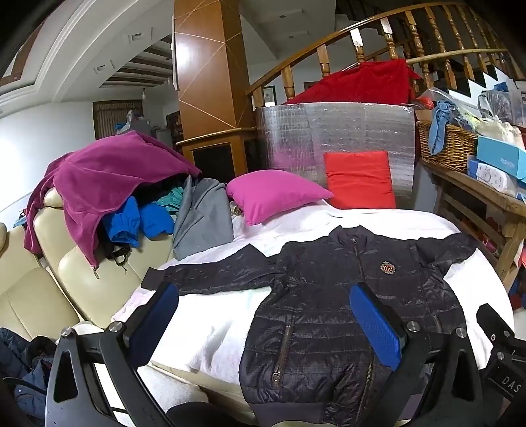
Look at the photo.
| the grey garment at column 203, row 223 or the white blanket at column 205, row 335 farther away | grey garment |
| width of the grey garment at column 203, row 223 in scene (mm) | 239 |
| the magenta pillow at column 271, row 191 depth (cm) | 78.2 |
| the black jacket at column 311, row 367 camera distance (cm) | 28.9 |
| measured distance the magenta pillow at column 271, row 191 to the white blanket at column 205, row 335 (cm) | 56.6 |
